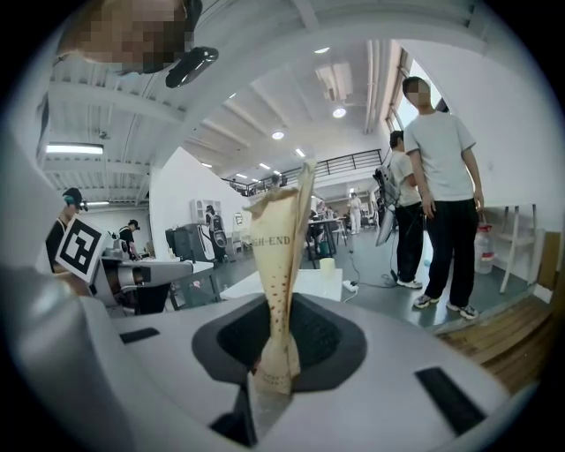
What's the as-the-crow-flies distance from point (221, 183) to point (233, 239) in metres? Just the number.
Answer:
2.15
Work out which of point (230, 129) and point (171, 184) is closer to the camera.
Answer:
point (171, 184)
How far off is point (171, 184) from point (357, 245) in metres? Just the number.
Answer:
5.33
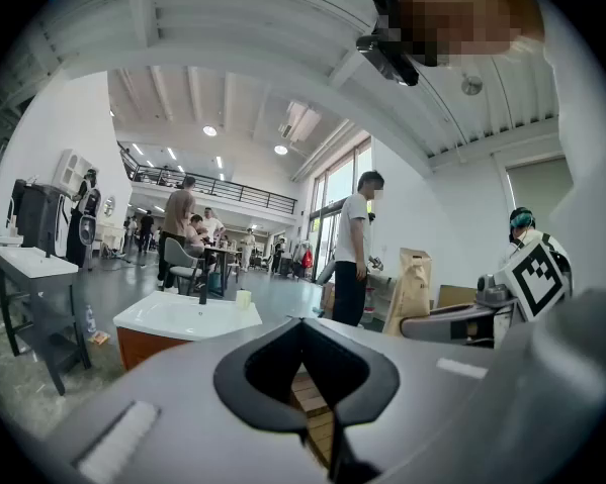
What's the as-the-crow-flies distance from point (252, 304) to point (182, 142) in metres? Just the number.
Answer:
8.59
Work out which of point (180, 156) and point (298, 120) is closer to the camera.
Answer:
point (298, 120)
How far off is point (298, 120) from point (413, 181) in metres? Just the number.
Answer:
4.20
